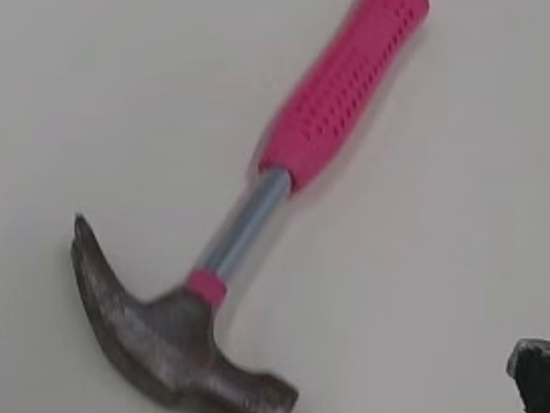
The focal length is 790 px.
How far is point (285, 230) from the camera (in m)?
0.219
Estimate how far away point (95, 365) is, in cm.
19.0
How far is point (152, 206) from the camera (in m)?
0.214
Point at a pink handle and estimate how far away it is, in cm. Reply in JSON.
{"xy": [325, 107], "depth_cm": 23.3}
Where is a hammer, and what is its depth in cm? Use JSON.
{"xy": [160, 343], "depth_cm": 18.9}
